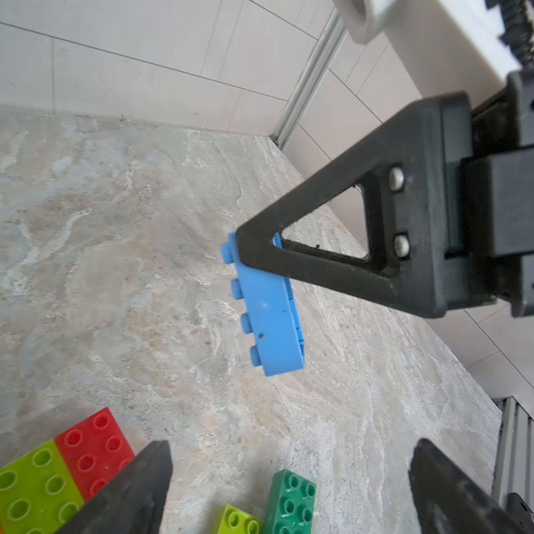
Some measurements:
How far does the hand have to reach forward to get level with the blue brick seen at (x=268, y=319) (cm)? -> 5.6 cm
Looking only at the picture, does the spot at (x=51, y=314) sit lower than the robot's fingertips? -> no
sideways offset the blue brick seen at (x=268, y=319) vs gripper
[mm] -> left by 11 mm
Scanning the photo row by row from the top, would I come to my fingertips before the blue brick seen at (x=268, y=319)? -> no
